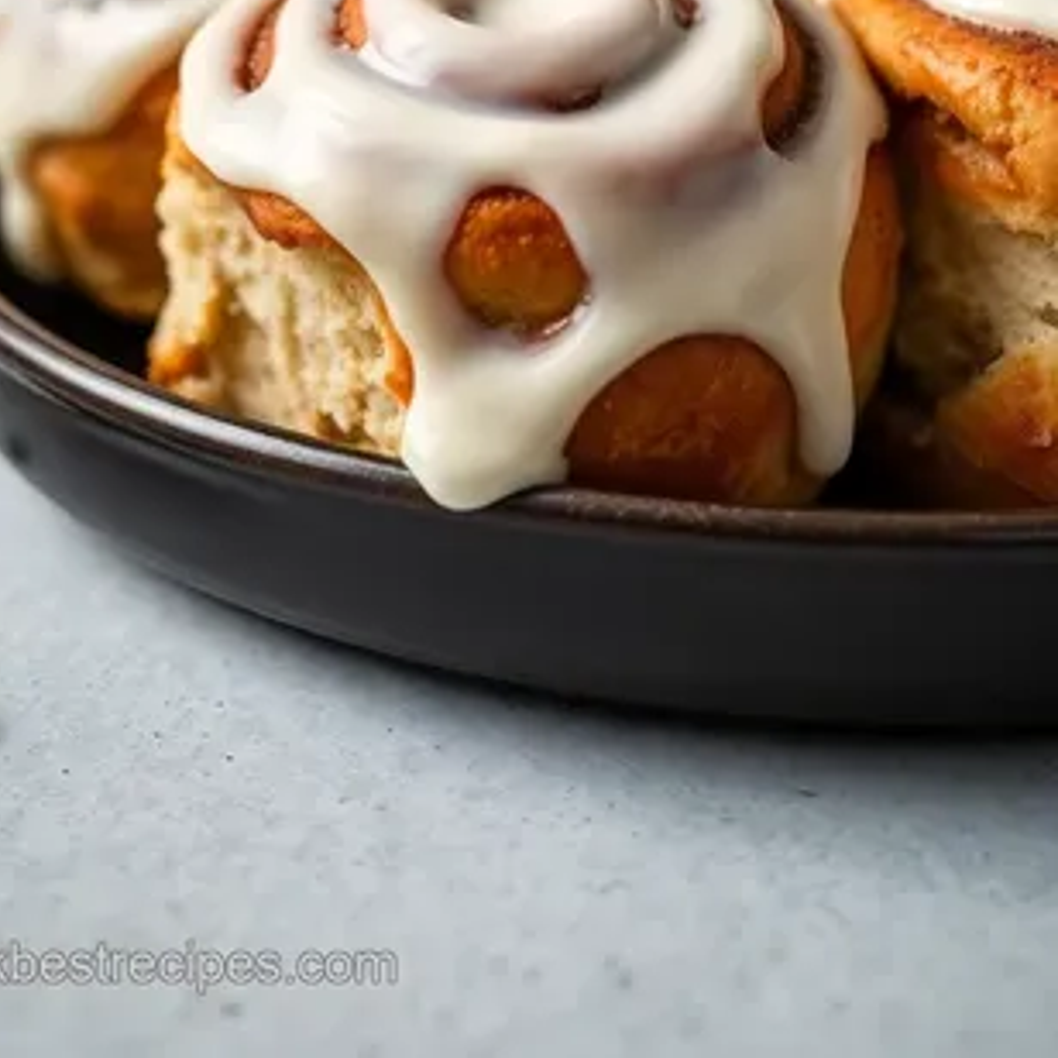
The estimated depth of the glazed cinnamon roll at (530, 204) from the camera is 46cm.
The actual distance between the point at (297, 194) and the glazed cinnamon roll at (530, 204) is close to 3cm.
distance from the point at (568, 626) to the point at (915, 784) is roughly 4cm
